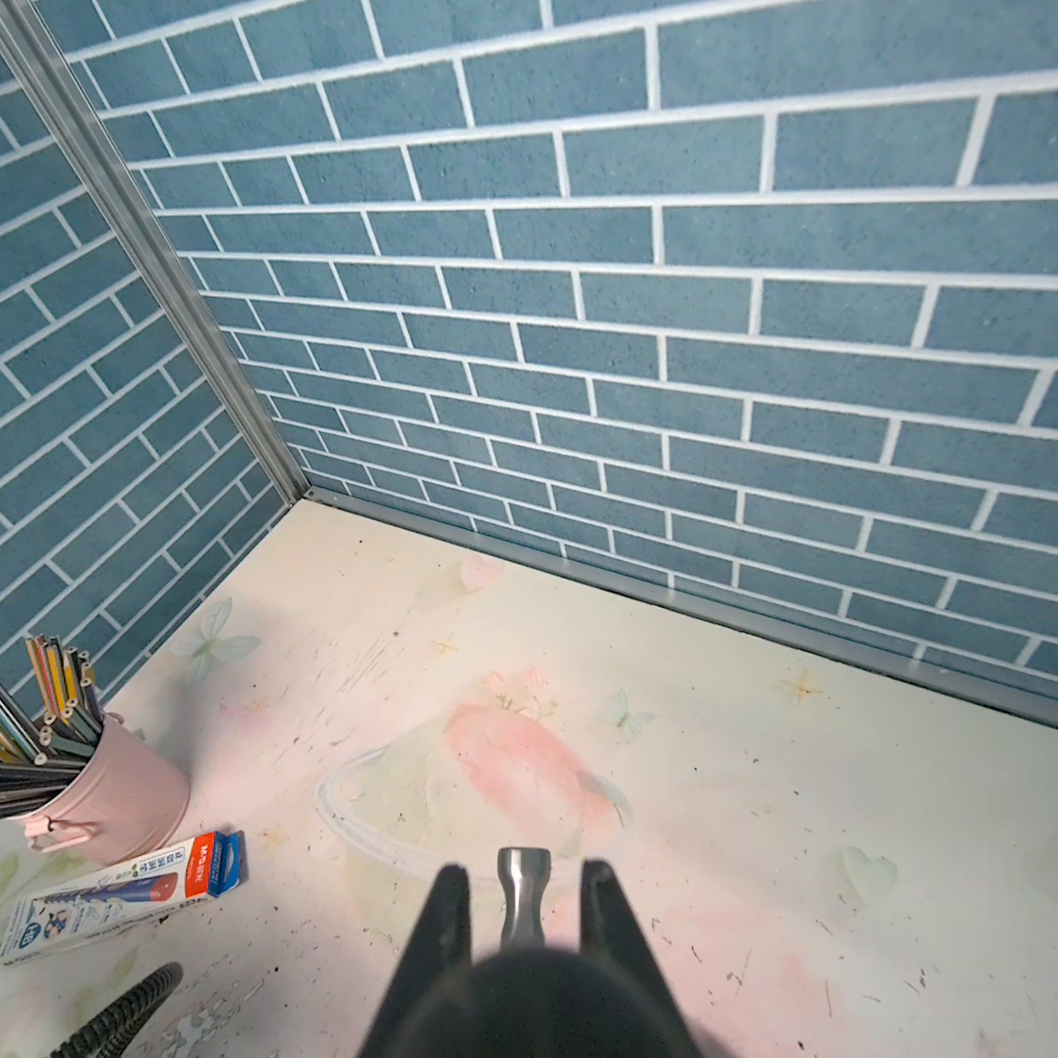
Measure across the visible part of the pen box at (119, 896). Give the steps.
Actual size ≈ 20.6 cm
Opposite edges: (3, 936), (240, 856)
Size in the image = √((240 − 3)² + (936 − 856)²) = 250 px
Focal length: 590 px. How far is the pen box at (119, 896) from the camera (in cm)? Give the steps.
Distance from the camera = focal length × actual size ÷ size in the image = 590 × 20.6 ÷ 250 = 48.6 cm
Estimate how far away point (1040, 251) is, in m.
0.293
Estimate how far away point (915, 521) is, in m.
0.425
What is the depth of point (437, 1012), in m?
0.066
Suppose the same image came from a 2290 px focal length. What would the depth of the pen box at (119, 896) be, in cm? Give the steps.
Distance from the camera = focal length × actual size ÷ size in the image = 2290 × 20.6 ÷ 250 = 188.7 cm
